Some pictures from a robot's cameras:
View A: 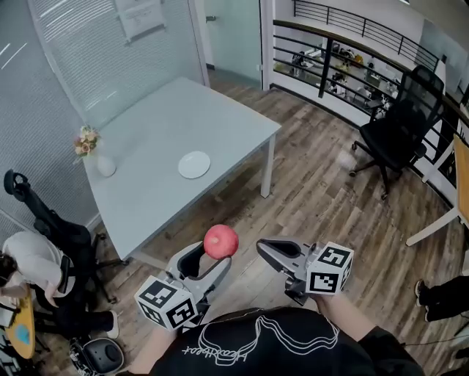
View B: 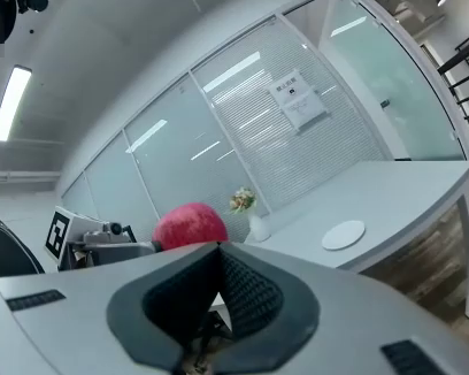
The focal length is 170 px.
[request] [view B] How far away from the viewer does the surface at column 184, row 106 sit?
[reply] 5.4ft.
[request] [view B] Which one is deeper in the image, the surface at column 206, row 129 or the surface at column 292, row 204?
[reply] The surface at column 206, row 129.
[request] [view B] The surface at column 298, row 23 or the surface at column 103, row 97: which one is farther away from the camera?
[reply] The surface at column 103, row 97.
